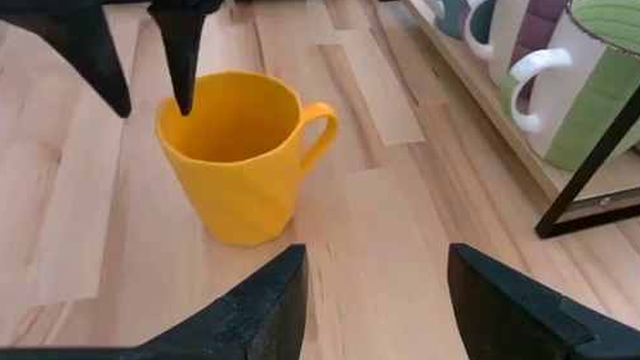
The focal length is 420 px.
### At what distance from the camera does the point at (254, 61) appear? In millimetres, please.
The point at (254, 61) sits about 470 millimetres away.

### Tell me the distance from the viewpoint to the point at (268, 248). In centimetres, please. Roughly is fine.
It's 31 centimetres away.

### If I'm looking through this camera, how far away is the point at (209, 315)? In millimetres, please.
Its depth is about 67 millimetres.

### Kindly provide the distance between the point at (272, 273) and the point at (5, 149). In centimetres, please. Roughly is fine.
Straight line: 39 centimetres.

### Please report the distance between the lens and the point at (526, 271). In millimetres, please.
Close to 297 millimetres.

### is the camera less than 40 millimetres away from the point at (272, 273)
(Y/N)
N.

